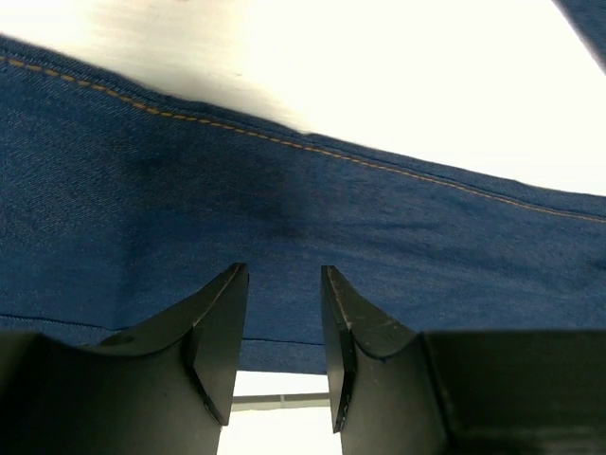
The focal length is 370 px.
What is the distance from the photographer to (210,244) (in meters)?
0.182

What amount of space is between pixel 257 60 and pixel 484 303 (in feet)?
0.747

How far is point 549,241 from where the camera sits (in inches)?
8.65

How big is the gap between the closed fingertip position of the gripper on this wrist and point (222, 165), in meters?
0.050

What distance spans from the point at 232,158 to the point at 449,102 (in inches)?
3.53

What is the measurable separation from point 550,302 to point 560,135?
158 millimetres

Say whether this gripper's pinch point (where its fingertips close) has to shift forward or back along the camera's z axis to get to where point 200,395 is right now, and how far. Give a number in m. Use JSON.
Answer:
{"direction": "back", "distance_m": 0.065}

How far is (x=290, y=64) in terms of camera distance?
12.8cm

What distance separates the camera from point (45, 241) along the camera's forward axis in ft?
0.549

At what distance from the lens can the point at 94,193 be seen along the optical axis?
6.01 inches

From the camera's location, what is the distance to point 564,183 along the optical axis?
0.624ft

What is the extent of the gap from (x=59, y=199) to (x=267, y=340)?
0.158m

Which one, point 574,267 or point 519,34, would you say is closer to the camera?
point 519,34

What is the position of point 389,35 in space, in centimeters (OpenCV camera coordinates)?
(3.2, -6.7, 12.6)

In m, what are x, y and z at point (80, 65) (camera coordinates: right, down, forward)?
(-0.069, -0.053, 0.118)

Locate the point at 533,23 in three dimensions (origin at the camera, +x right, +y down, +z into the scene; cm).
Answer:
(8.4, -7.3, 13.0)

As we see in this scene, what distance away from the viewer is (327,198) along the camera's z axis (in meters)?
0.172

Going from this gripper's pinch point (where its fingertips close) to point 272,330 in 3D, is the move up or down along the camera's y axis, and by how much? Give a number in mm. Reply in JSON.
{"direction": "down", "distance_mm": 49}

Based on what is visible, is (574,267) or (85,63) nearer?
(85,63)

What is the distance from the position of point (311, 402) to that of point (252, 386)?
0.076 metres

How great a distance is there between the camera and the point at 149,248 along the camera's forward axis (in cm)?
17.9

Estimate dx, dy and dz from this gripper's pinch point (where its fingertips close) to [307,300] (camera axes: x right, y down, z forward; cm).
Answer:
(1.2, 2.6, 8.0)

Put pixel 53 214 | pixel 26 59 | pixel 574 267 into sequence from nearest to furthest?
pixel 26 59 < pixel 53 214 < pixel 574 267

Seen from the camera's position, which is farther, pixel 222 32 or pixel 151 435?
pixel 222 32

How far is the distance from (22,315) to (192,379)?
0.585 ft

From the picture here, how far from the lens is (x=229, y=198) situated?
0.537ft

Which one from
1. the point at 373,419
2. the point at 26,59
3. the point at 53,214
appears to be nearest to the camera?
the point at 373,419
